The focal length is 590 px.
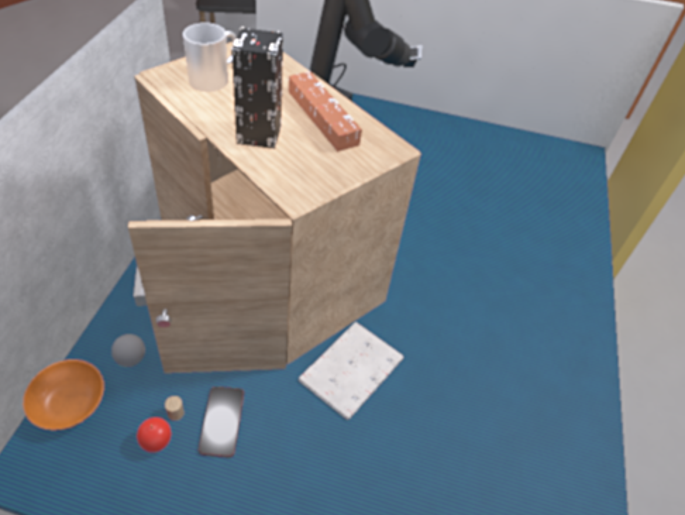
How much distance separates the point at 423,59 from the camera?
1835mm

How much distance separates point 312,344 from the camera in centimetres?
129.3

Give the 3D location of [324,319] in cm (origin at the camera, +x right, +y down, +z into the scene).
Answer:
(-3.8, 13.1, 125.5)

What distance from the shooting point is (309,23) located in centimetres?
183.9

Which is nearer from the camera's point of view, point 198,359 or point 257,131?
point 257,131

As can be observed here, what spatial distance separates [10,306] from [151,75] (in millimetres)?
815

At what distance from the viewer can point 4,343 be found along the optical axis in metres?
1.581

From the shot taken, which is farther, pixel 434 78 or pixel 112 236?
pixel 112 236

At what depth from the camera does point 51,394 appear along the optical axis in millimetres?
1168

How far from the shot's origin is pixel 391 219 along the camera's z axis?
1167 mm

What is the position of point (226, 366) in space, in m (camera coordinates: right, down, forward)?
(-0.243, 0.226, 1.230)

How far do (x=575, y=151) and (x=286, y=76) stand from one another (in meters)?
1.062

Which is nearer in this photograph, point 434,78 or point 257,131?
point 257,131

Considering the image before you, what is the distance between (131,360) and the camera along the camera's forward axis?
3.916ft

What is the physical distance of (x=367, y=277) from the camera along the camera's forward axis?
4.139ft

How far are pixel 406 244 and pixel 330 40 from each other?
1.764 ft

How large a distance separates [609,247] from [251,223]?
1.080 m
